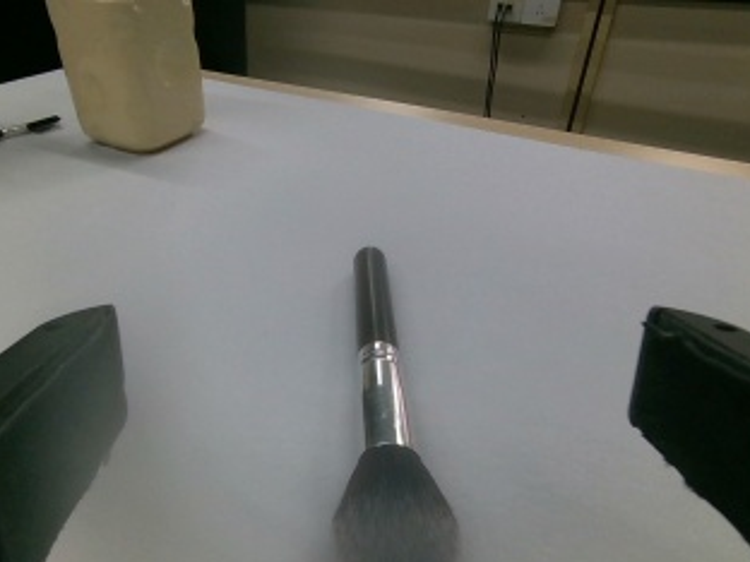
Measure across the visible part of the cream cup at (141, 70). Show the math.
Physical size ≈ 9.7 cm
Endpoints: (68, 80), (199, 64)
Size in the image = √((199 - 68)² + (80 - 64)²) = 132 px
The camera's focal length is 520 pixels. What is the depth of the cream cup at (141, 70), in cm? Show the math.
Depth = focal length · physical size / size in the image = 520 · 9.7 / 132 = 38.2 cm
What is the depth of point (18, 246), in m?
0.295
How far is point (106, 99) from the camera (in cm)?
38.1
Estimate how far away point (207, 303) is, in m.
0.251
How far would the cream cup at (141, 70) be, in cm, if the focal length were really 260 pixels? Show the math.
Depth = focal length · physical size / size in the image = 260 · 9.7 / 132 = 19.1 cm
